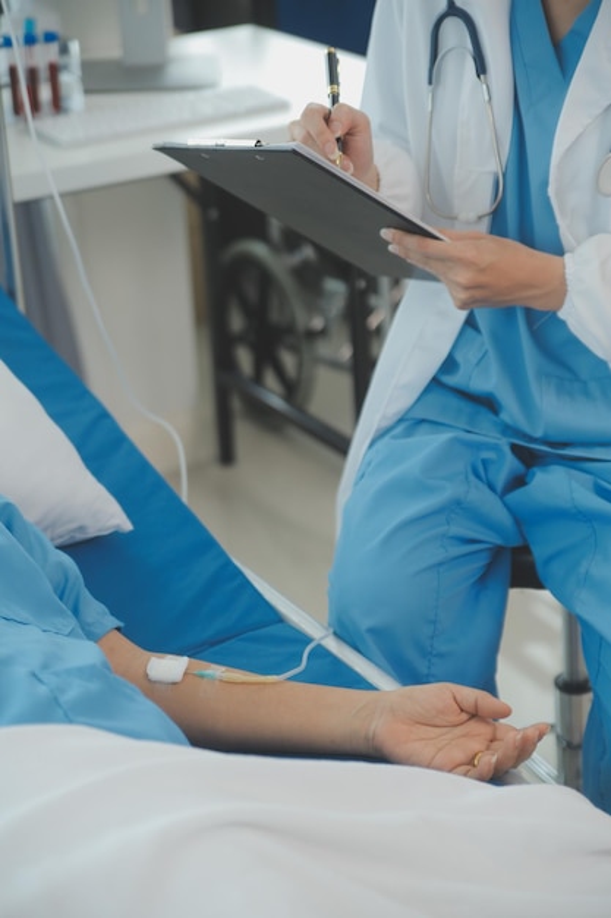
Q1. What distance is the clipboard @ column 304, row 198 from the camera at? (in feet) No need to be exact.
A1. 6 ft.

